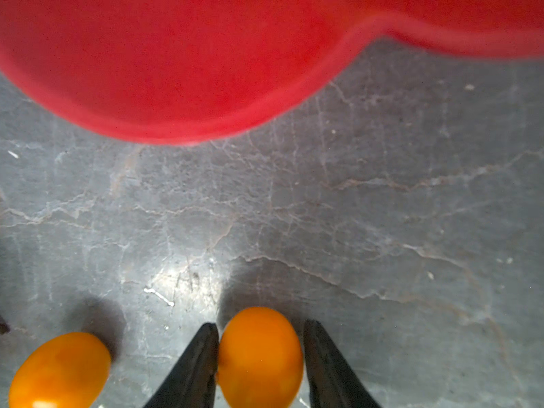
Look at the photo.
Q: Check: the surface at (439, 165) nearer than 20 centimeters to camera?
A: Yes
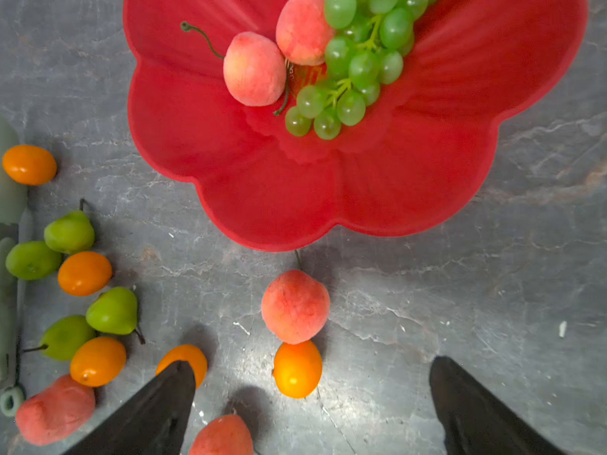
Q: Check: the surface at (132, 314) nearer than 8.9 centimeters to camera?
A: No
